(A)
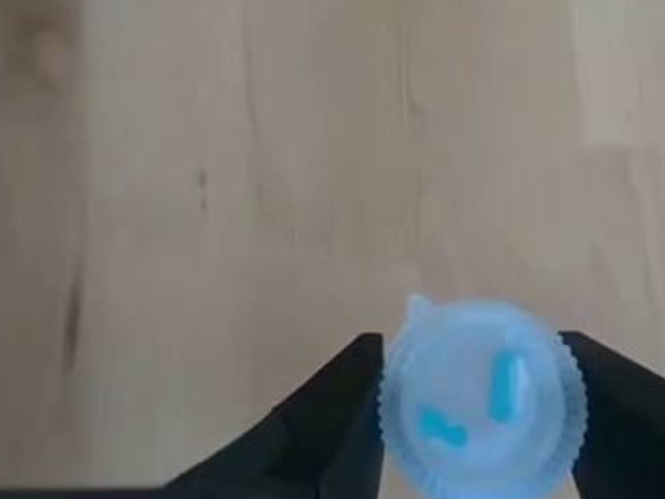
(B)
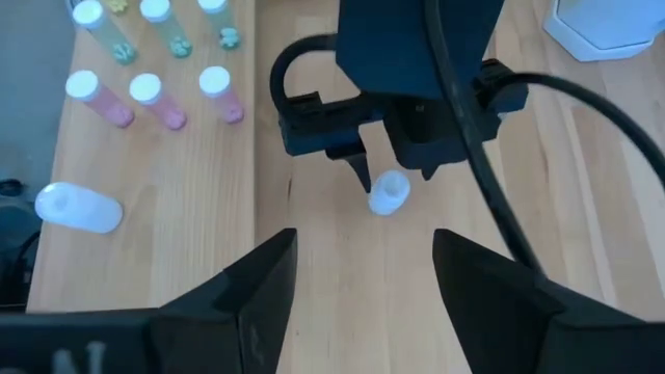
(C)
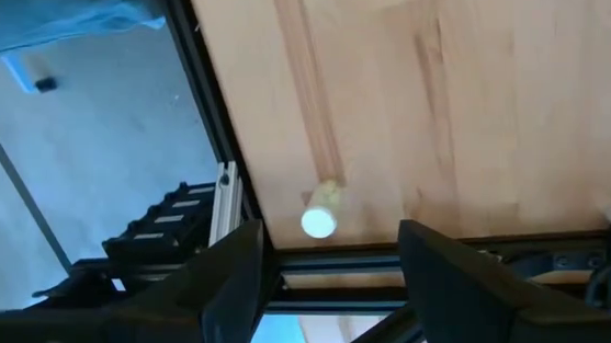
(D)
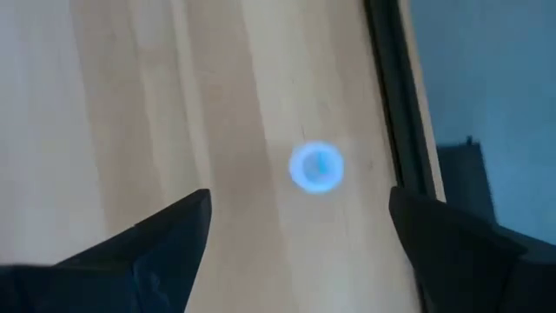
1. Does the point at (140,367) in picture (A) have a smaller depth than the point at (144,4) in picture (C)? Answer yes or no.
Yes.
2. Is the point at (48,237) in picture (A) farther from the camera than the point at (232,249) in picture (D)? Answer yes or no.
No.
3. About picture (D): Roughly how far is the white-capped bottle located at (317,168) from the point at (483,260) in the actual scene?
About 10.7 centimeters.
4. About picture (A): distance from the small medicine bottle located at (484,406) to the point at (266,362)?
About 9.4 centimeters.
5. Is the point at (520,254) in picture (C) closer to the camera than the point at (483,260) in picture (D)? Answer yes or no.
No.
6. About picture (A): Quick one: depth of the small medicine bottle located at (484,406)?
About 8.1 centimeters.
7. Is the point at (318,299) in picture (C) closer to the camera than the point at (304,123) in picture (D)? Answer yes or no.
No.
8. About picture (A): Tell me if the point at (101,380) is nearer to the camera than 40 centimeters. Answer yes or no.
Yes.
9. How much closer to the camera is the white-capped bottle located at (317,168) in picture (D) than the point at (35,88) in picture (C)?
129.0 centimeters.
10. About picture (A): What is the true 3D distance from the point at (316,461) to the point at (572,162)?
About 12.7 centimeters.
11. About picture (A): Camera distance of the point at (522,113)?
About 16.3 centimeters.
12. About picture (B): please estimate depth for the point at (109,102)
About 30.5 centimeters.
